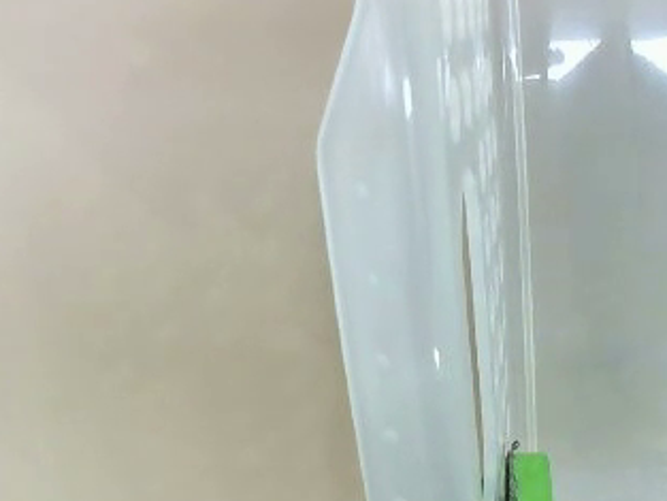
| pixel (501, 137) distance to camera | 14.9 centimetres |
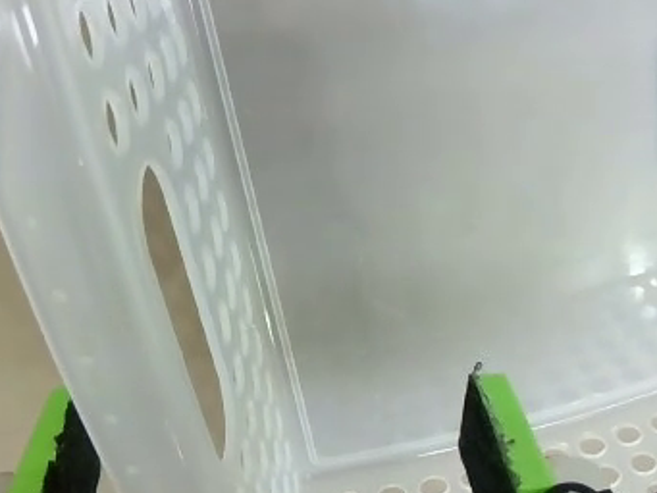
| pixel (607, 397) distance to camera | 19.6 centimetres |
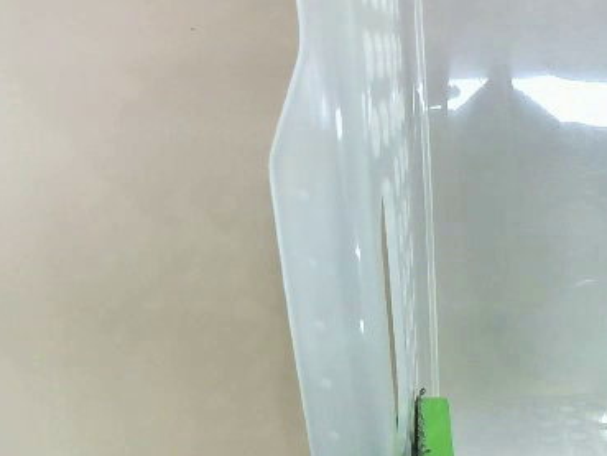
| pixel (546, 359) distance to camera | 18.0 centimetres |
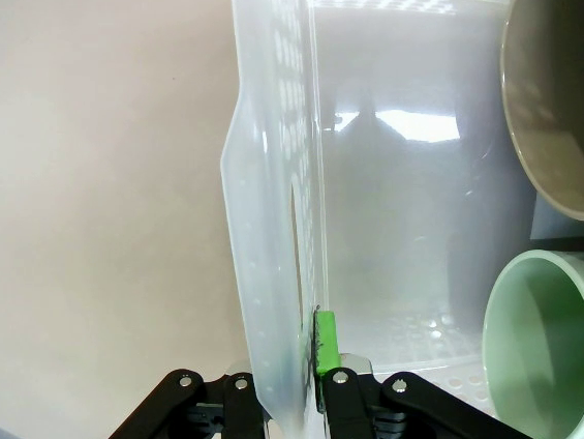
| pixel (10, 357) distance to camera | 25.0 centimetres |
